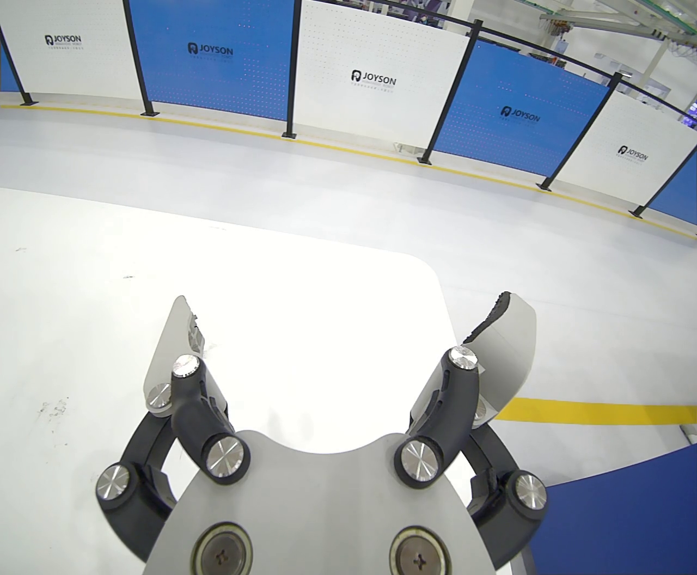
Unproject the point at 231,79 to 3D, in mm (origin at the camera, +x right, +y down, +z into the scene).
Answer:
(-828, -1650, 2094)

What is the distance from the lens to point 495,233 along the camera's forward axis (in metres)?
1.837

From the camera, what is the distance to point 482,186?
2361 mm

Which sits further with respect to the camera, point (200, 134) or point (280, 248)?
point (200, 134)

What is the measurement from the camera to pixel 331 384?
0.277m

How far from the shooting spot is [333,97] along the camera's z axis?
2.162 metres

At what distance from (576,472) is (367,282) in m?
1.260

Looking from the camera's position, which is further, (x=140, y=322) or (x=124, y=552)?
(x=140, y=322)

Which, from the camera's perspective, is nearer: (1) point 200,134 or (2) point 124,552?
(2) point 124,552

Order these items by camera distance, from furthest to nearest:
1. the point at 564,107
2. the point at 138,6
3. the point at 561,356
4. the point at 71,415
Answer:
the point at 564,107
the point at 138,6
the point at 561,356
the point at 71,415

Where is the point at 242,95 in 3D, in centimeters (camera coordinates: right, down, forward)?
(-76.1, -156.3, 217.2)

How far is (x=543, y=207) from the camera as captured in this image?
2320mm

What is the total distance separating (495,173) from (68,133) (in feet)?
12.512

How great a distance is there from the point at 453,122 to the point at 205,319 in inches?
109.96

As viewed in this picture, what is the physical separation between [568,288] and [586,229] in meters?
1.114

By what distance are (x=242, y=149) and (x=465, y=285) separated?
191.6 cm

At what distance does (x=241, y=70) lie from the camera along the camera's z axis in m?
2.053

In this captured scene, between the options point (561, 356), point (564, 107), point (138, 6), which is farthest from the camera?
point (564, 107)

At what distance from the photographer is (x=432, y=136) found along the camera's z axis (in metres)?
2.357

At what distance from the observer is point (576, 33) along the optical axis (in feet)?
8.981

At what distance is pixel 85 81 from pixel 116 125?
570 millimetres

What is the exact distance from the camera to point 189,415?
0.071 metres

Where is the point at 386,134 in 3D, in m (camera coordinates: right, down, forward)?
(0.491, -1.322, 2.355)
